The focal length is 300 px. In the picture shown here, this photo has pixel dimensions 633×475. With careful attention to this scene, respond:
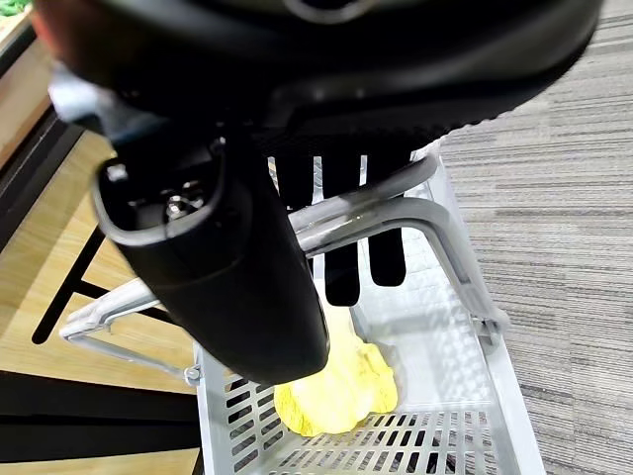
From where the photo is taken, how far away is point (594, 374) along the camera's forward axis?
1.578 feet

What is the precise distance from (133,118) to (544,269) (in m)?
0.71

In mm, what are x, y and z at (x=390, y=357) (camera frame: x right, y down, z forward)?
(96, 143, 384)

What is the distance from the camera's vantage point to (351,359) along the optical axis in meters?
0.37

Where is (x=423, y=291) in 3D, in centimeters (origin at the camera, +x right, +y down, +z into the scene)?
(14.3, 5.9, 39.4)

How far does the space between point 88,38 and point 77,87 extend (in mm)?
12

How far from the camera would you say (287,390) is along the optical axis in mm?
354

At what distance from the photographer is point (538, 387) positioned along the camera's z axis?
50.3 centimetres

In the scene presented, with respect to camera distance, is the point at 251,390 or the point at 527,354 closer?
the point at 251,390

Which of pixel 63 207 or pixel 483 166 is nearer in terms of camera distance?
pixel 63 207

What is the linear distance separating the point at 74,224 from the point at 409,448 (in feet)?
1.48

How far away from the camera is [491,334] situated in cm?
17.3

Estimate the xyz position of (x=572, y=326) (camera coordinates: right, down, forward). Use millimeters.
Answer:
(449, 139, 521)

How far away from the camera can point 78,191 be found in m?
0.37

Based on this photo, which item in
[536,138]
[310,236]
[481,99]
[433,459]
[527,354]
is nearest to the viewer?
[481,99]

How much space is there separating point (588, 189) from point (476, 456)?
0.62 meters

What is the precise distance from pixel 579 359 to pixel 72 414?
0.76m

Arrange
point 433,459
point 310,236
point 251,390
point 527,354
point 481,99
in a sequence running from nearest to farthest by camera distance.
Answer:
point 481,99, point 310,236, point 433,459, point 251,390, point 527,354

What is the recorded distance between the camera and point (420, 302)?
39.2cm

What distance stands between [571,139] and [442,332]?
0.62m

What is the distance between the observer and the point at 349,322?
0.40 metres

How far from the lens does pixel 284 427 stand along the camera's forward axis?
339mm

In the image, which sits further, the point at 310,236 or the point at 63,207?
the point at 63,207
